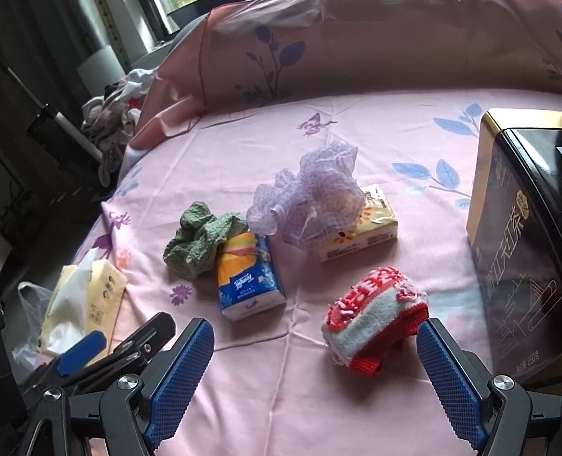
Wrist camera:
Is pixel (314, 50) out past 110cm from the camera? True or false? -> false
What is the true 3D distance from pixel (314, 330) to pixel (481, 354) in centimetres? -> 12.7cm
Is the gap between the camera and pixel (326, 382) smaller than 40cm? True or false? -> true
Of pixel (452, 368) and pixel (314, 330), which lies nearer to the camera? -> pixel (452, 368)
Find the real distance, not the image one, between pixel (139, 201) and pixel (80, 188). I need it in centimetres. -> 171.7cm
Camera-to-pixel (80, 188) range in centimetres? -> 167.3cm
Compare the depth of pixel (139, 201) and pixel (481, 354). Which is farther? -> pixel (139, 201)
